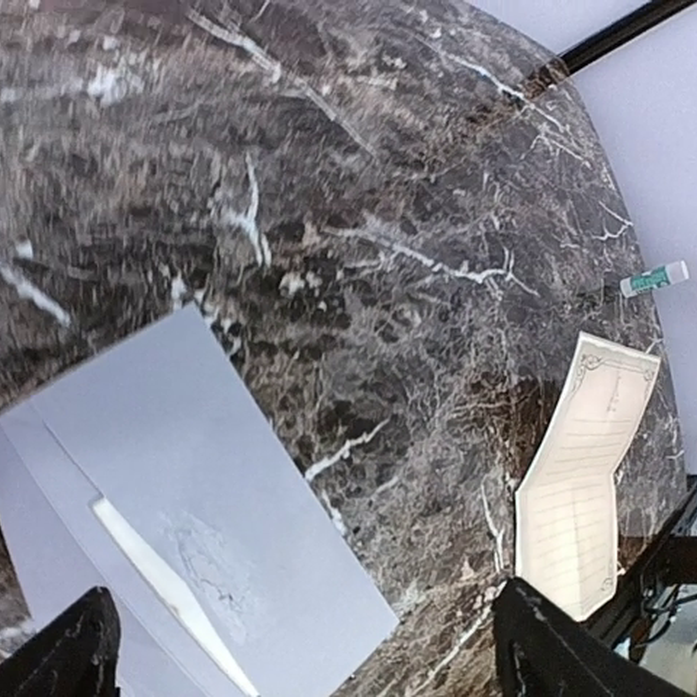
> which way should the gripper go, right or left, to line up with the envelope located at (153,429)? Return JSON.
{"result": "left"}
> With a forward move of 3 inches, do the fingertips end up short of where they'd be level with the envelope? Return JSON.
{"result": true}
